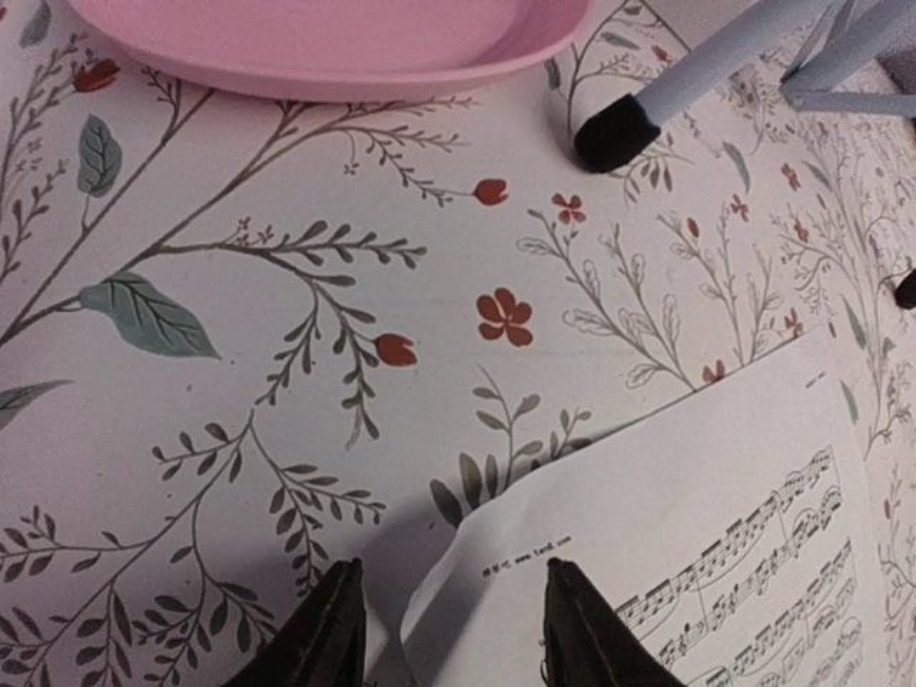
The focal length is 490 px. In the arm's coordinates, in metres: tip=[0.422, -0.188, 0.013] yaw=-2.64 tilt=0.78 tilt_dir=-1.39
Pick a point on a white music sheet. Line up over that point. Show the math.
White music sheet: at (717, 523)
Going straight down, the gripper lands at: (439, 572)
Gap right in the picture ≈ 0.091 m
Gap up in the picture ≈ 0.004 m
Picture right, in the arm's axes = (cos(yaw), sin(yaw)) = (cos(-2.64), sin(-2.64)) = (-0.877, -0.481)
Picture up, in the arm's axes = (-sin(yaw), cos(yaw)) = (0.481, -0.877)
Move = gap right · picture right + gap up · picture up = 0.091 · (-0.877, -0.481) + 0.004 · (0.481, -0.877) = (-0.078, -0.047) m
New position = tip + move = (0.422, -0.188) + (-0.078, -0.047) = (0.344, -0.235) m
Length of the move = √((-0.078)² + (-0.047)²) = 0.091 m
Lined up before the move (within 0.02 m)? 0.091 ≥ 0.02, so no
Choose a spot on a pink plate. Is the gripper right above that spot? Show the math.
Pink plate: at (322, 50)
Going straight down, the gripper lands at: (439, 572)
Gap right in the picture ≈ -0.041 m
Gap up in the picture ≈ 0.147 m
Picture right, in the arm's axes = (cos(yaw), sin(yaw)) = (cos(-2.64), sin(-2.64)) = (-0.877, -0.481)
Picture up, in the arm's axes = (-sin(yaw), cos(yaw)) = (0.481, -0.877)
Move = gap right · picture right + gap up · picture up = -0.041 · (-0.877, -0.481) + 0.147 · (0.481, -0.877) = (0.107, -0.109) m
New position = tip + move = (0.422, -0.188) + (0.107, -0.109) = (0.529, -0.297) m
Length of the move = √(0.107² + (-0.109)²) = 0.153 m
Lined up (within 0.02 m)? 0.153 ≥ 0.02, so no
